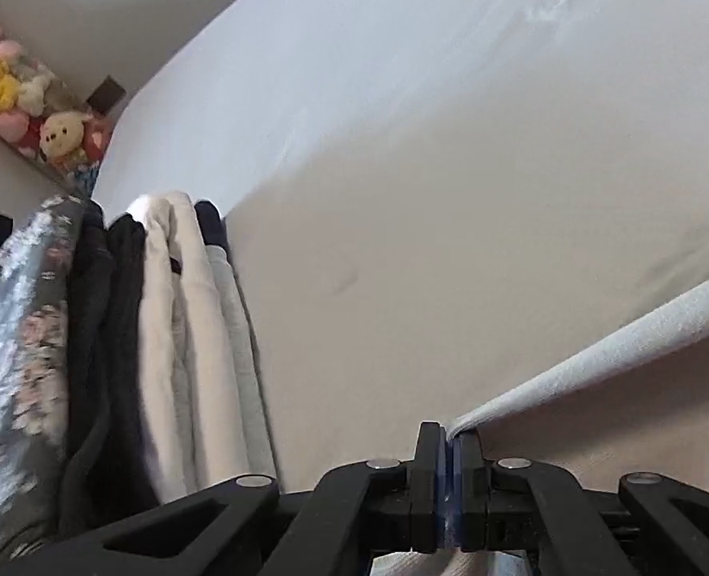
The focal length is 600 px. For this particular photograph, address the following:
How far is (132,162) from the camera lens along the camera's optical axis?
80.1 centimetres

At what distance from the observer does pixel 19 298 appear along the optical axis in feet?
0.937

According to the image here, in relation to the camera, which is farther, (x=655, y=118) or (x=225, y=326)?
(x=225, y=326)

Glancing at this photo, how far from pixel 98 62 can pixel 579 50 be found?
178.2 cm

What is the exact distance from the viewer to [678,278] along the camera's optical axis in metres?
0.246

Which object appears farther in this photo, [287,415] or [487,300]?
[287,415]

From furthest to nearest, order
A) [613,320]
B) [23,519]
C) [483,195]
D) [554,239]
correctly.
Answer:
[483,195] > [554,239] > [613,320] > [23,519]

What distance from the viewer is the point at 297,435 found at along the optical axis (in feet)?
1.130

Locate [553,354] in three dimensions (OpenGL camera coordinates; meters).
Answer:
(0.093, -0.031, -0.269)

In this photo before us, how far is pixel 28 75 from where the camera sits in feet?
5.143

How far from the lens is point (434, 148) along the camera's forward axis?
1.297 ft

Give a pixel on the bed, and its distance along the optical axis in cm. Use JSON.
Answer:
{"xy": [529, 2], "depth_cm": 42.2}

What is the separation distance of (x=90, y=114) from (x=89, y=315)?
170.5 centimetres

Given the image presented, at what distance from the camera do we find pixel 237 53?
753 millimetres

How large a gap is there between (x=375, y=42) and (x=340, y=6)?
140 mm

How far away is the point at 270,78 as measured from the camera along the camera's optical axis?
635 mm

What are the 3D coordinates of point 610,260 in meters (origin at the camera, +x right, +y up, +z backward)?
(0.125, 0.014, -0.274)

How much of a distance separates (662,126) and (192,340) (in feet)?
0.993
